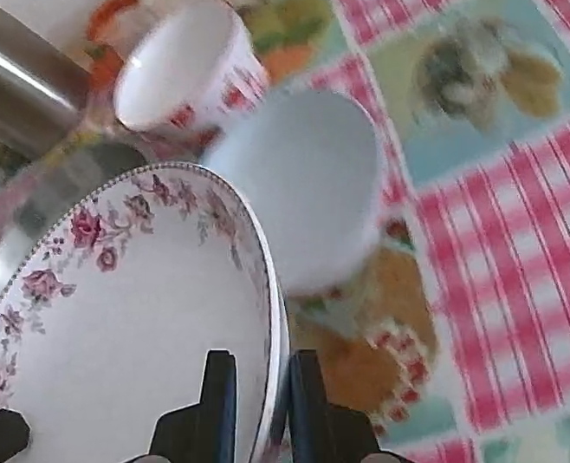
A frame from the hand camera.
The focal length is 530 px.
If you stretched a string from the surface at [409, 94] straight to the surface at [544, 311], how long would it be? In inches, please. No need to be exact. about 6 in
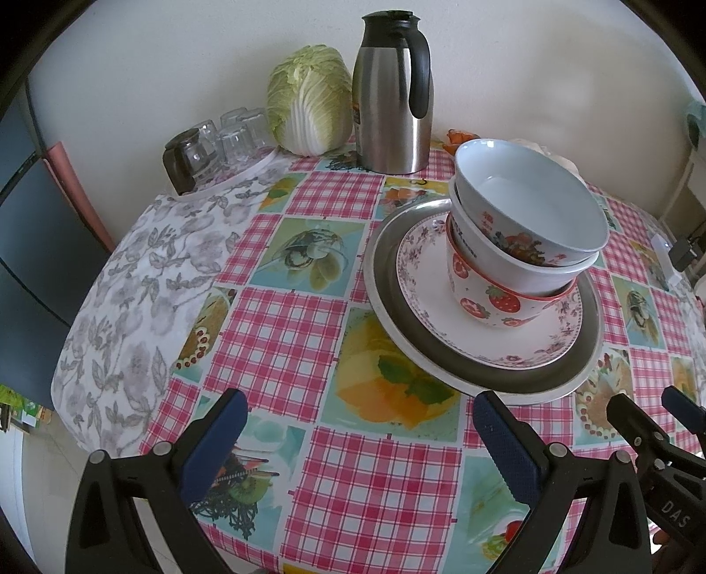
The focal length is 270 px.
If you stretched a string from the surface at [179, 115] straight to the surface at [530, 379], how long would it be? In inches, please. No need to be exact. about 35 in
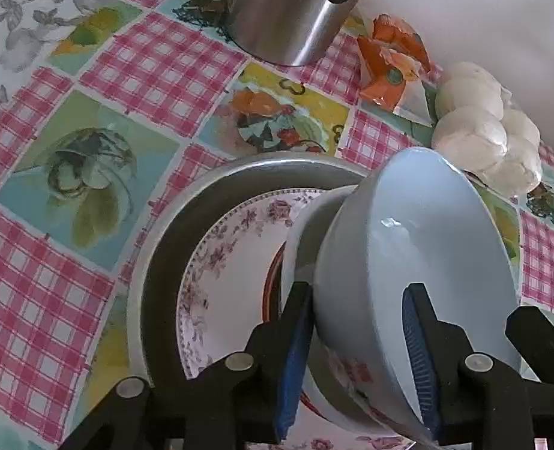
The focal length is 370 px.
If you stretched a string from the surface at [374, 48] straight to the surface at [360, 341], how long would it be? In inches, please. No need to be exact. about 14 in
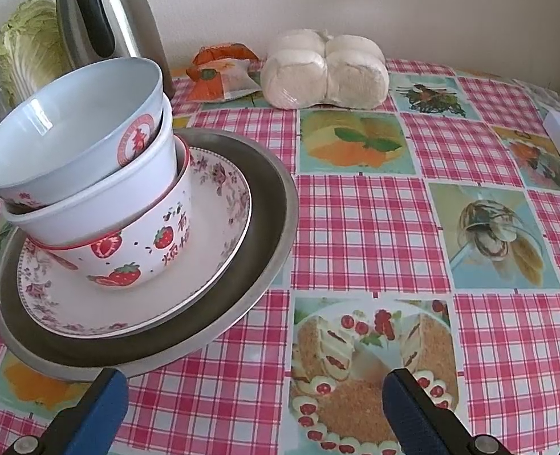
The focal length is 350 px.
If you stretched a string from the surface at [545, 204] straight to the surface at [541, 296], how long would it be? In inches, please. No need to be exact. about 5 in
